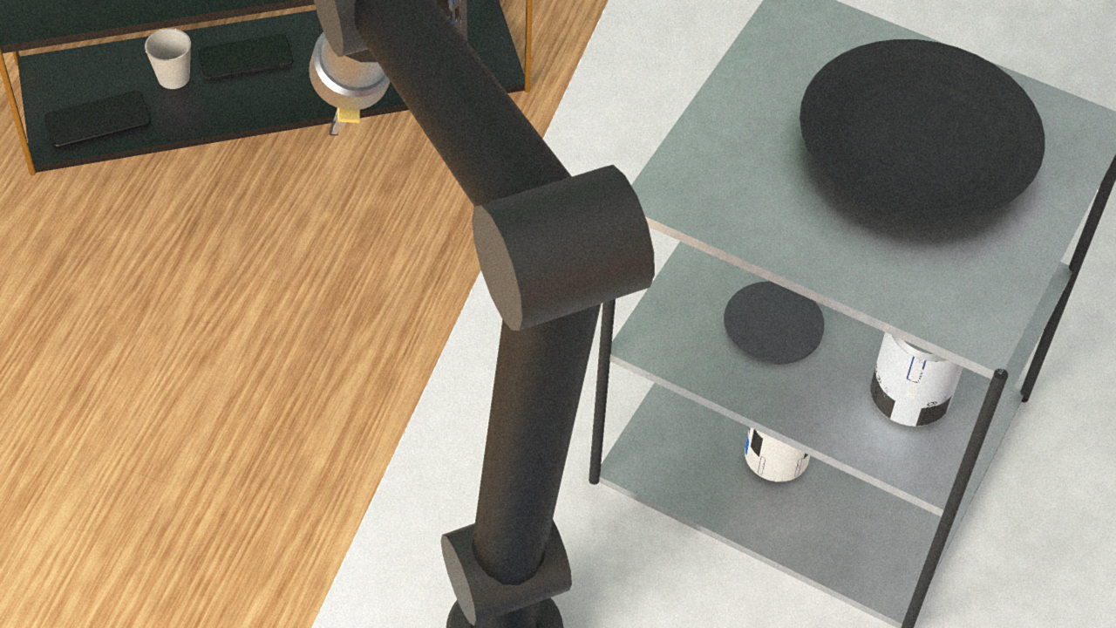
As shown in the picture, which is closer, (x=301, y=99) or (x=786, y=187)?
(x=786, y=187)

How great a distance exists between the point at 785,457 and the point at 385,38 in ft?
2.201

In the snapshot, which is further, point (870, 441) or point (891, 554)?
point (891, 554)

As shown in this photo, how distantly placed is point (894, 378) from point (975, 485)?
31.3 centimetres

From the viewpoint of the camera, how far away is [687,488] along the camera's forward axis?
1.956 metres

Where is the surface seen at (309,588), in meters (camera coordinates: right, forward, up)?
(-0.340, 2.652, -0.376)

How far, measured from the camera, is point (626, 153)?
2.240 meters

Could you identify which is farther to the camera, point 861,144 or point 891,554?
point 891,554

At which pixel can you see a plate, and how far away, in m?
[922,130], 1.680 m

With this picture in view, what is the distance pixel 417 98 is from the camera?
140.9 cm

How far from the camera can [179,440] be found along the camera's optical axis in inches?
109.85

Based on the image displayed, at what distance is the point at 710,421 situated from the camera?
2006 mm

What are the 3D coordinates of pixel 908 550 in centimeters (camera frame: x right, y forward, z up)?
(34.9, 192.1, -23.5)

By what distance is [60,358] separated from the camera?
287.0 cm

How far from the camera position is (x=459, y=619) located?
1.833 metres

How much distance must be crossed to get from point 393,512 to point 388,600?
0.100 m

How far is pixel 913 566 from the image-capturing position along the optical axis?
6.266 feet

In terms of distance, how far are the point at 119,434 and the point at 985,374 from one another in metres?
1.592
